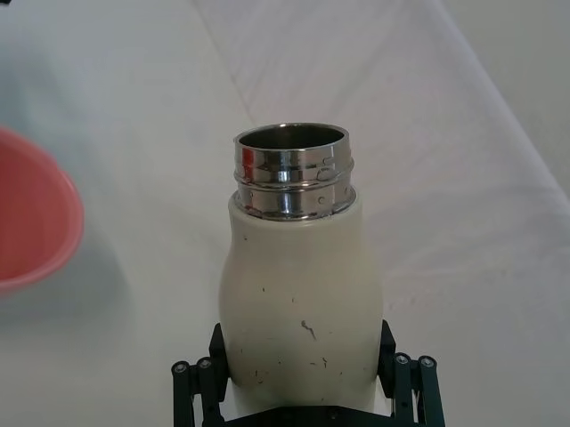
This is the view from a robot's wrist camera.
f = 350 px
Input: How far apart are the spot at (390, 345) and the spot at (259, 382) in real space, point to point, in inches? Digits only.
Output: 2.3
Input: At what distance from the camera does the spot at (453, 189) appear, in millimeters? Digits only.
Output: 422
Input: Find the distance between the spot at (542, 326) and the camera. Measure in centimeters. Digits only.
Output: 38.2
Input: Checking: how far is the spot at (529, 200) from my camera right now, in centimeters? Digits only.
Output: 38.6
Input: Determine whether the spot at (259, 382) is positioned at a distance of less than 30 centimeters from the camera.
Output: Yes
